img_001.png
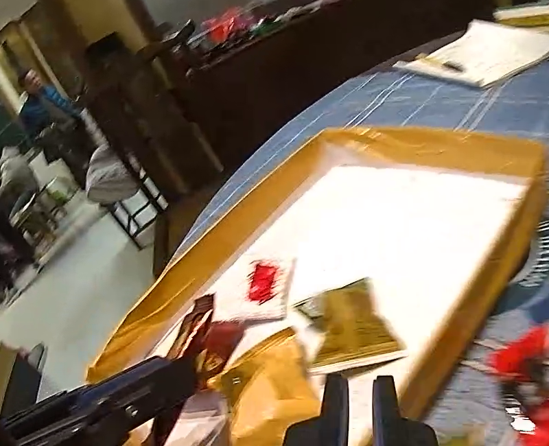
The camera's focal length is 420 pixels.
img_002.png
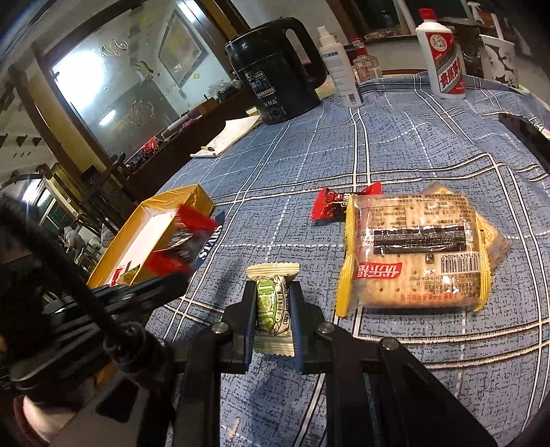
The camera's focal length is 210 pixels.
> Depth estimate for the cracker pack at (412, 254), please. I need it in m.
0.10 m
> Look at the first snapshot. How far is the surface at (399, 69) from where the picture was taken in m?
0.58 m
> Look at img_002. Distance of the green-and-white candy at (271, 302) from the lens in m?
0.11 m
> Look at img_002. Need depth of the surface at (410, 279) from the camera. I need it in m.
0.09 m
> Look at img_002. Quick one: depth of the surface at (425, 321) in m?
0.09 m
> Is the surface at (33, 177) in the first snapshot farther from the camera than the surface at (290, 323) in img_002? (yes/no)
Yes
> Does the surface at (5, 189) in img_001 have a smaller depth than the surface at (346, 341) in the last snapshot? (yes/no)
No
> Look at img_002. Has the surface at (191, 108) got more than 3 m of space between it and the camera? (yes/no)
No
